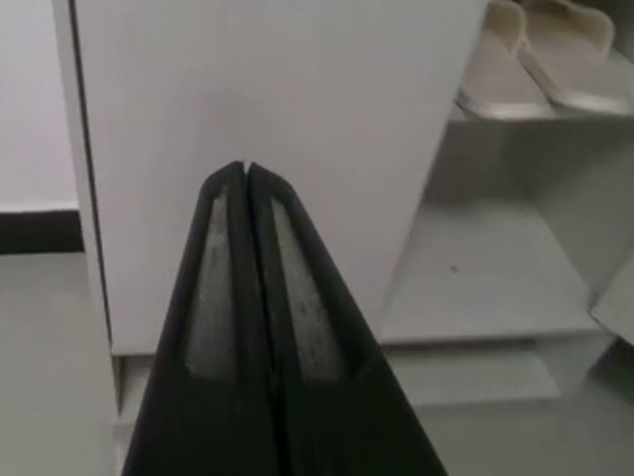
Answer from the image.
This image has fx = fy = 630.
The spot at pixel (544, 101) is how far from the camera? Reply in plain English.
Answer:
The camera is separated from the spot at pixel (544, 101) by 48.8 centimetres.
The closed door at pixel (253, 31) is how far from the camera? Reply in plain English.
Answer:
The camera is separated from the closed door at pixel (253, 31) by 33.3 centimetres.
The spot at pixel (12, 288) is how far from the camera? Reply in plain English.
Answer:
The camera is separated from the spot at pixel (12, 288) by 68.4 centimetres.
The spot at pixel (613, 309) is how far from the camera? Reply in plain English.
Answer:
The camera is separated from the spot at pixel (613, 309) by 60.8 centimetres.
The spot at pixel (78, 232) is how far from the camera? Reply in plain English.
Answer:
The camera is separated from the spot at pixel (78, 232) by 71.5 centimetres.
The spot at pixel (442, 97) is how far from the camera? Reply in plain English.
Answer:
The camera is separated from the spot at pixel (442, 97) by 40.0 centimetres.
